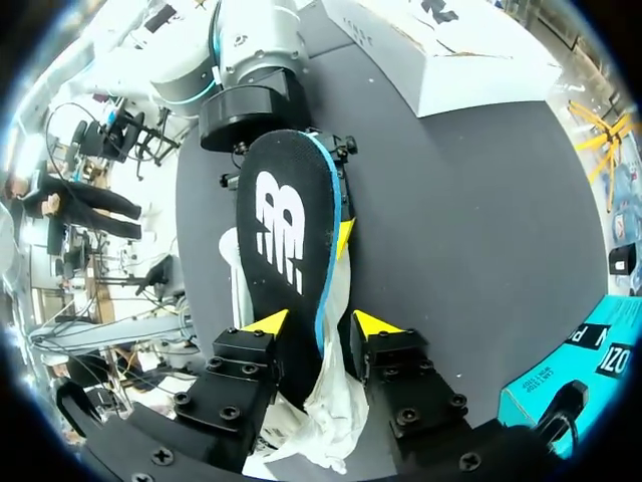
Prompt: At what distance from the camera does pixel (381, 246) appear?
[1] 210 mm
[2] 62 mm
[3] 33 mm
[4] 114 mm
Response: [1]

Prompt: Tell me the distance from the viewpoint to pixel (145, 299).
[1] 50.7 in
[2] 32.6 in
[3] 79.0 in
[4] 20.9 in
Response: [2]

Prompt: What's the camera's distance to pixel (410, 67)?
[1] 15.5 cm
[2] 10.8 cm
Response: [1]

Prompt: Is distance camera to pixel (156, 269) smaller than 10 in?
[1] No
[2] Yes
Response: [1]

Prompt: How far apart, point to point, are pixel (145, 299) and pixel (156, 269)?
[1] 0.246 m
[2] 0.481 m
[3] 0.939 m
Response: [1]

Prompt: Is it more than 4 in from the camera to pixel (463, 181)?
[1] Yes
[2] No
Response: [1]

